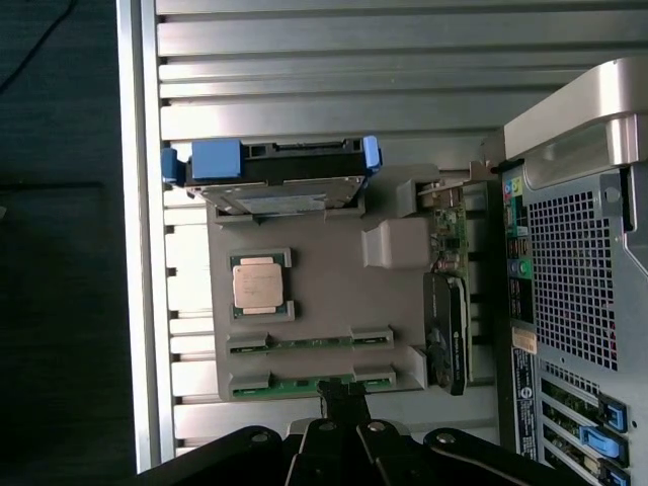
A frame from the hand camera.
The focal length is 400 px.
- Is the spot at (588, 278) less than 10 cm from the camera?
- no
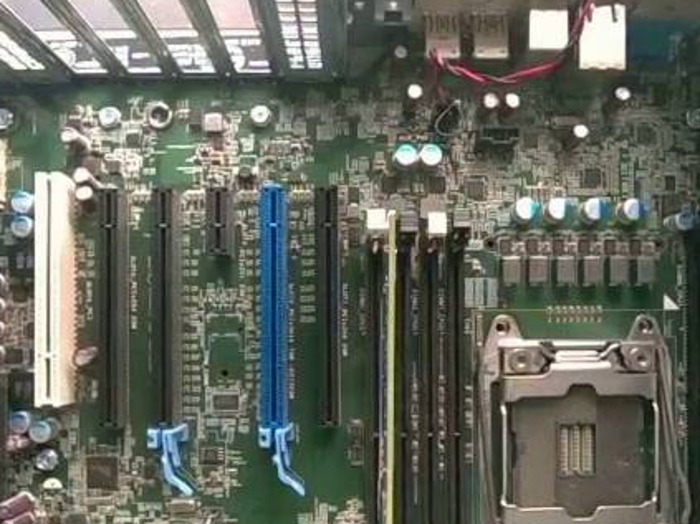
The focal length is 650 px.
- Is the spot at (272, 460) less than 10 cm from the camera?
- no
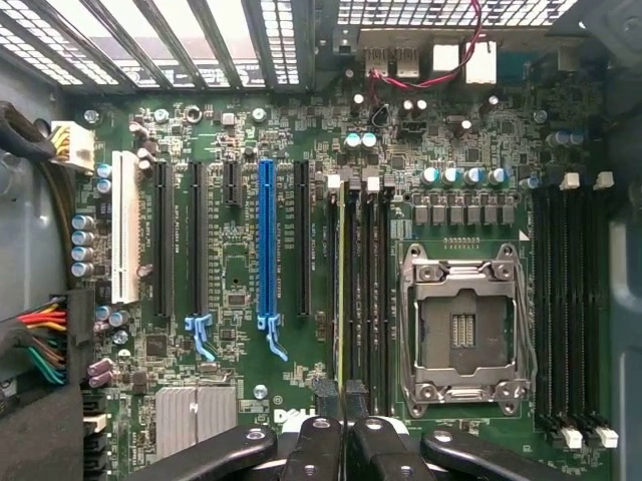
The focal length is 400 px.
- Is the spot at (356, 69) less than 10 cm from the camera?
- no
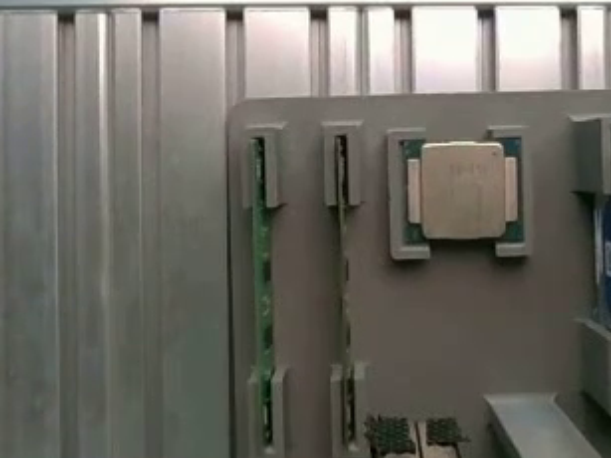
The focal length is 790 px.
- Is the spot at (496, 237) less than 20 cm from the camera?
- no
